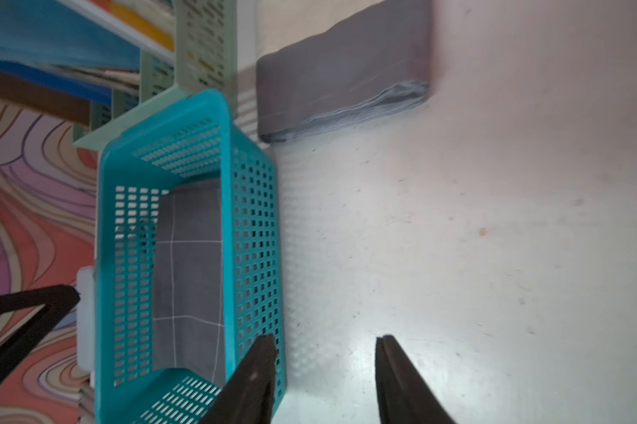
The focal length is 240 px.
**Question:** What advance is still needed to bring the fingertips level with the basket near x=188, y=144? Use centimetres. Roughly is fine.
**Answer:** 25cm

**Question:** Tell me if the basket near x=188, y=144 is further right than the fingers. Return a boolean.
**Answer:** false

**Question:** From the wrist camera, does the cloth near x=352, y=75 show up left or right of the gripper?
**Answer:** right

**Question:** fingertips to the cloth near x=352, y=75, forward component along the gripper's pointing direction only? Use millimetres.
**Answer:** 229mm

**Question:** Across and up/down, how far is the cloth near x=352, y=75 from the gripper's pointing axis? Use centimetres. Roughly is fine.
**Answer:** 2cm to the right and 10cm up

